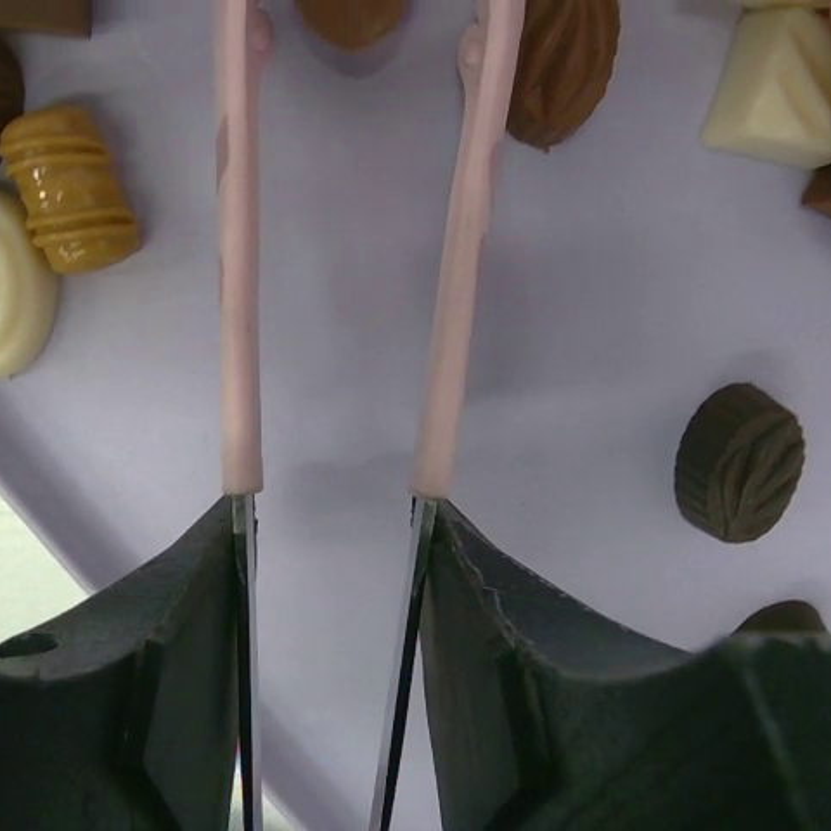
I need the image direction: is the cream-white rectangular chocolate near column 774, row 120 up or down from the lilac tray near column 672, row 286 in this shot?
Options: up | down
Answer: up
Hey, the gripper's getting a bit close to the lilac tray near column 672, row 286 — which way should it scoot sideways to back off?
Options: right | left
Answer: left
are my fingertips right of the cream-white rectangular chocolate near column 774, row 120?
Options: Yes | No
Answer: No
